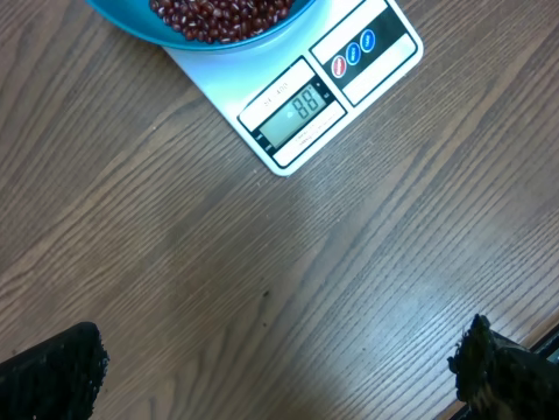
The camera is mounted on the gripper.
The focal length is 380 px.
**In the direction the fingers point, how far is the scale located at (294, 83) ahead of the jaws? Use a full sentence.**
The forward distance from the fingertips along the approach axis to the scale located at (294, 83) is 0.226m.

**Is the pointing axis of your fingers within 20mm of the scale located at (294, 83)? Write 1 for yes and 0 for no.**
0

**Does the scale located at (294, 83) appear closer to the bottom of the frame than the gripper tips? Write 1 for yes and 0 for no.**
0.

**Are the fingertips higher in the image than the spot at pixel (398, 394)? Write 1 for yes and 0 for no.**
1.

